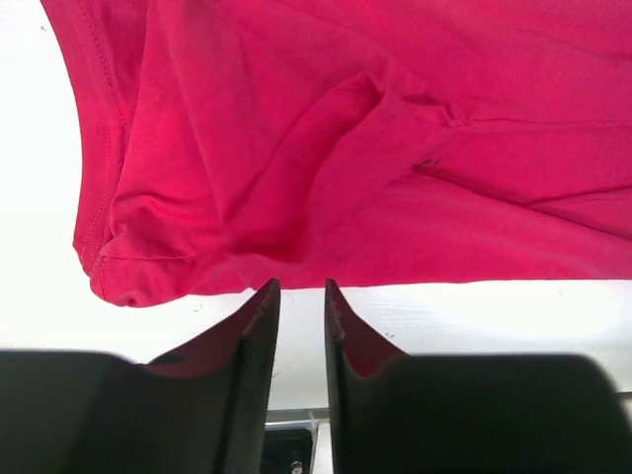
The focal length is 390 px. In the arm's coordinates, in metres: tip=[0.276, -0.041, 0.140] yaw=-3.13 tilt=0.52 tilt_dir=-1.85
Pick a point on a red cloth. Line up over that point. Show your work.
Red cloth: pixel (367, 142)
Spot straight below the gripper: (279, 197)
Error right in the image ≈ 0.059 m
Error up in the image ≈ 0.035 m
Image right, in the arm's axes = (cos(yaw), sin(yaw)) = (cos(-3.13), sin(-3.13)) = (-1.000, -0.012)
Image up, in the arm's axes = (-sin(yaw), cos(yaw)) = (0.012, -1.000)
Move = error right * image right + error up * image up = 0.059 * (-1.000, -0.012) + 0.035 * (0.012, -1.000) = (-0.059, -0.036) m
Target = tip + move = (0.276, -0.041) + (-0.059, -0.036) = (0.217, -0.077) m
Distance to move = sqrt((-0.059)^2 + (-0.036)^2) = 0.069 m
Lined up before the move (within 0.02 m)? 0.069 >= 0.02, so no
